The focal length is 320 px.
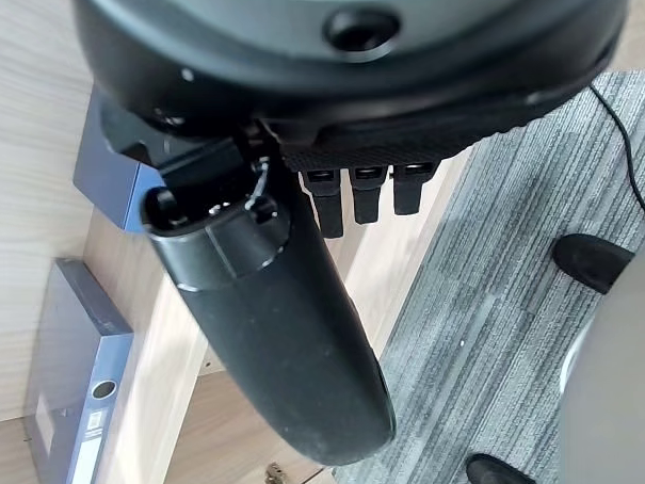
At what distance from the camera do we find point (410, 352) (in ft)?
2.25

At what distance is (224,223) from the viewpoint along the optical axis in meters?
0.06

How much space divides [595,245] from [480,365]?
283 mm

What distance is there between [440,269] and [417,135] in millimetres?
637

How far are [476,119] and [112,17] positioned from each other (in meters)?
0.06

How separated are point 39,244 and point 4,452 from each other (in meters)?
0.32

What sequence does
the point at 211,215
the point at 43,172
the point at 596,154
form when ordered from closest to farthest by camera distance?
the point at 211,215 → the point at 43,172 → the point at 596,154

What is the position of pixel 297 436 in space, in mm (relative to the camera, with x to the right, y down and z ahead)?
(-7, 51, 82)

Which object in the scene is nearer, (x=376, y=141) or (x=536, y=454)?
(x=376, y=141)

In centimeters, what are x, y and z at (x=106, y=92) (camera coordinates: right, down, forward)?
(-4.1, -2.8, 6.0)

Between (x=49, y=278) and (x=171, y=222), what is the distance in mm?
523

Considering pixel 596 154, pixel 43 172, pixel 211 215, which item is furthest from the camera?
pixel 596 154

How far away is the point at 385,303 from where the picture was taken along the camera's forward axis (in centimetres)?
65.7

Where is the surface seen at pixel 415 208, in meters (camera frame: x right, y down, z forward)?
(0.051, -0.019, 0.178)

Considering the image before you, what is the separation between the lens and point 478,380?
1.999 feet

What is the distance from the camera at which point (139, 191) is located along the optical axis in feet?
1.04

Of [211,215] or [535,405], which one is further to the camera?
[535,405]

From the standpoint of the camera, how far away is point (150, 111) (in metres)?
0.06

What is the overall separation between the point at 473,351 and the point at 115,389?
23.20 inches

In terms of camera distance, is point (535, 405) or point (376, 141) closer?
point (376, 141)

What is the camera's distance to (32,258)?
42.7cm

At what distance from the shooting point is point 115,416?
0.35 m

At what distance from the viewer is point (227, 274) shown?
0.208 ft
